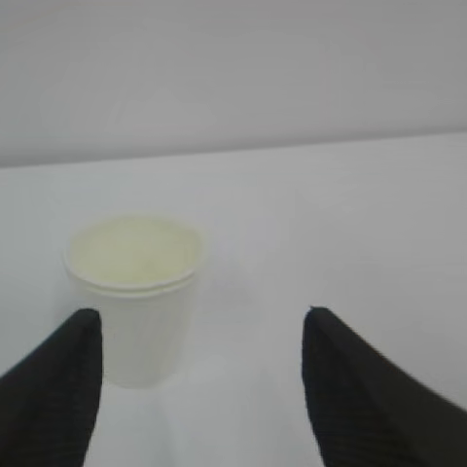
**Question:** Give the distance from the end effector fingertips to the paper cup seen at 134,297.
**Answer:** about 4.6 inches

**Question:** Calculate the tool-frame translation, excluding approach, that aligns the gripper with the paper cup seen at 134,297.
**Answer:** left by 1.3 inches and down by 1.9 inches

